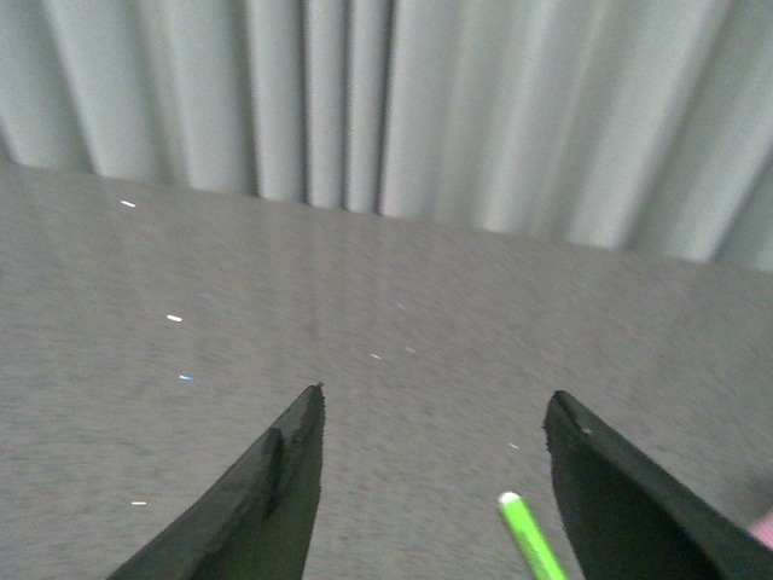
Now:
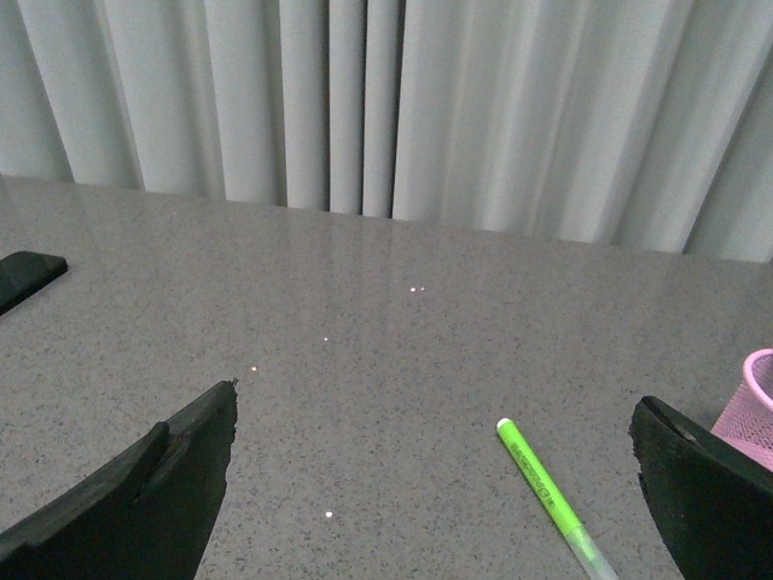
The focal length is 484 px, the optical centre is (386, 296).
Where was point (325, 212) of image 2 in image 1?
[304, 204]
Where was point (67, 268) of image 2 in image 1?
out of view
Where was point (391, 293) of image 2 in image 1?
[376, 310]
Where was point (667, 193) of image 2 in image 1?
[696, 194]
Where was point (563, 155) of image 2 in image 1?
[579, 147]
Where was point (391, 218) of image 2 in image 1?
[379, 213]
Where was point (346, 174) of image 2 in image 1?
[328, 163]
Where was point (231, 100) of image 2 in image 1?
[194, 73]
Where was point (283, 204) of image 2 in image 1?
[256, 193]
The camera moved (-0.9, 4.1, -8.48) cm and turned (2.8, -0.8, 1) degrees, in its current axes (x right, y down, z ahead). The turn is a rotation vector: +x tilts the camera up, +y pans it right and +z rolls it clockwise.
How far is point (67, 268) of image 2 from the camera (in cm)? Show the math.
Match in image 1: out of view, so can't triangulate
Estimated depth ≈ 56.9 cm
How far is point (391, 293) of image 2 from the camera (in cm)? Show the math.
Match in image 1: (376, 310)
Lens distortion: small
Without the rotation = (376, 310) rotated by (-2.8, 0.8, -1) degrees = (383, 334)
Shift in y = 334 − 293 = 41 px
Pixels from centre = 334 − 296 = 38 px
Depth = (focal length × move down − pixels from centre × move ahead) ÷ shift = (484 × 4.1 − 38 × (-8.48)) ÷ 41 = (1984.4 − (-322.24)) ÷ 41 = 2306.64 ÷ 41 = 56.3 cm
